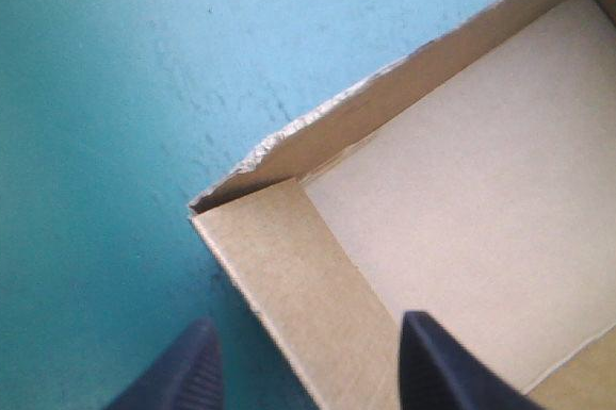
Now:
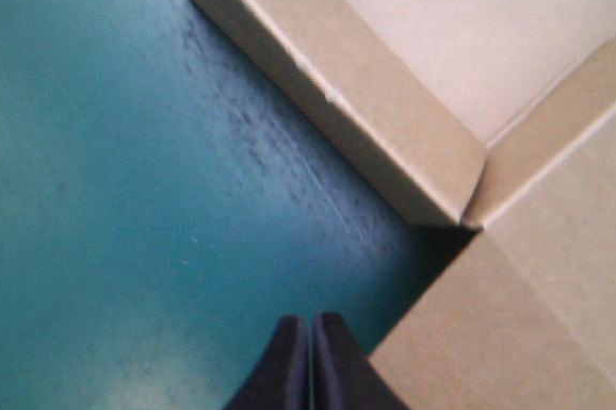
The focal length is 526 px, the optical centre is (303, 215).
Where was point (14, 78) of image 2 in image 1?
[35, 297]
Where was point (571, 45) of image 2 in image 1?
[560, 345]
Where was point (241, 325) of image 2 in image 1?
out of view
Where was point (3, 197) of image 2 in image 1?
out of view
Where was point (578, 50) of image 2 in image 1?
[565, 351]
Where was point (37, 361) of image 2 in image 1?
out of view
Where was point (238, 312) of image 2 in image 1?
out of view
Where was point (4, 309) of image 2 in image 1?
out of view
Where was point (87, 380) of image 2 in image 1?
out of view
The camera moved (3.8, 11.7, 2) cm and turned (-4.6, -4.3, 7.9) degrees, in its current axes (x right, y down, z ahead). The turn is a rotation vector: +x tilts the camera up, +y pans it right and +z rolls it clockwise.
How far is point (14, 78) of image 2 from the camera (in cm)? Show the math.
In image 1: (35, 297)
Lens distortion: small
Without the rotation = (35, 297) rotated by (4.6, 4.3, -7.9) degrees = (96, 284)
Disparity in y = 284 - 78 = 206 px
Pixels from centre = 284 - 215 = 69 px
Depth = (focal length × move down - pixels from centre × move ahead) / disparity = (526 × 11.7 - 69 × 2) / 206 = (6154.2 - 138) / 206 = 6016.2 / 206 = 29.2 cm
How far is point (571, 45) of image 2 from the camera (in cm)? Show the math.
In image 1: (560, 345)
Lens distortion: small
Without the rotation = (560, 345) rotated by (4.6, 4.3, -7.9) degrees = (620, 265)
Disparity in y = 265 - 45 = 220 px
Pixels from centre = 265 - 215 = 50 px
Depth = (focal length × move down - pixels from centre × move ahead) / disparity = (526 × 11.7 - 50 × 2) / 220 = (6154.2 - 100) / 220 = 6054.2 / 220 = 27.5 cm
